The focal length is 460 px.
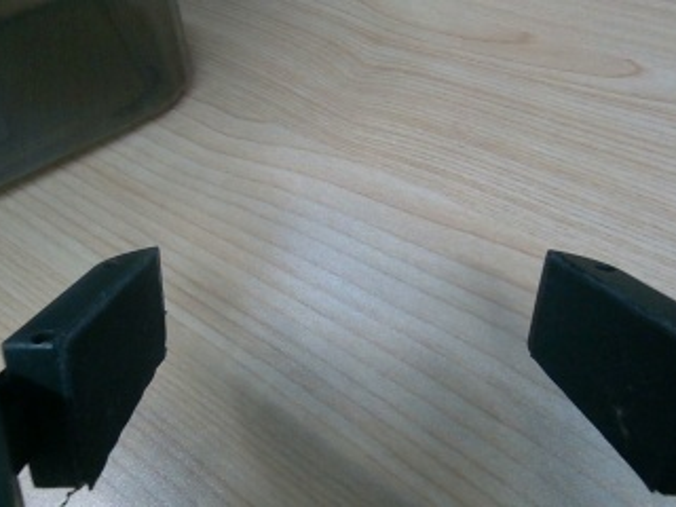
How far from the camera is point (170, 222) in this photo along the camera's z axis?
149 millimetres

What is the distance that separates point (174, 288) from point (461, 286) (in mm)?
85

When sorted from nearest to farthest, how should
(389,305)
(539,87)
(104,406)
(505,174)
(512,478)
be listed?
(104,406) < (512,478) < (389,305) < (505,174) < (539,87)

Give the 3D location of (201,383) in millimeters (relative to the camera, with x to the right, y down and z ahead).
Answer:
(-37, 35, 120)

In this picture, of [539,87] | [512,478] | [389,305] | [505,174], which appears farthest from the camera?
[539,87]

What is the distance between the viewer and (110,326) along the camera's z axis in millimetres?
70

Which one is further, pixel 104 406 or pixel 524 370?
pixel 524 370

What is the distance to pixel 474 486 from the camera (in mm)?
107

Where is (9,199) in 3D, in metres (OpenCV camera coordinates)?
(-0.119, -0.020, 0.156)

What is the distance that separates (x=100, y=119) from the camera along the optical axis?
161 millimetres

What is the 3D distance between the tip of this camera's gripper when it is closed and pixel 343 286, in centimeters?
2.3

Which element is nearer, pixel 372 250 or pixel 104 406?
pixel 104 406

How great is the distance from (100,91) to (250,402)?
0.391 feet

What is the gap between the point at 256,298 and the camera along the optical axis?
133 mm

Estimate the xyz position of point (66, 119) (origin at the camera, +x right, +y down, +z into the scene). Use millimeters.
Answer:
(-96, -47, 154)

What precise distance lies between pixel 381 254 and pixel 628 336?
0.07 m

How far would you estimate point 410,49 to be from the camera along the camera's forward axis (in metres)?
0.19

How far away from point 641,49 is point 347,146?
12.4 cm

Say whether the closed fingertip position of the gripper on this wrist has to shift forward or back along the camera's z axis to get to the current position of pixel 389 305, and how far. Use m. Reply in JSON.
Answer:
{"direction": "forward", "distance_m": 0.019}

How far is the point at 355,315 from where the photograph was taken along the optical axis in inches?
5.11

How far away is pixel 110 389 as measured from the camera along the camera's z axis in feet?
0.23

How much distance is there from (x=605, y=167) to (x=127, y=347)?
0.503 ft

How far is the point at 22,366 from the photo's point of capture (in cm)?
5.8

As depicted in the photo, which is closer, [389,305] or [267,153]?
[389,305]

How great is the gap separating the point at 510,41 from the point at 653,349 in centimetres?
16.2

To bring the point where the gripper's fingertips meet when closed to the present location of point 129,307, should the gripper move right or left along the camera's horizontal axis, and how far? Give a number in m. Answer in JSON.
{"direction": "left", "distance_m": 0.035}

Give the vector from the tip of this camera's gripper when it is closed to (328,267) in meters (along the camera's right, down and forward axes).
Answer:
(-0.003, -0.002, 0.026)
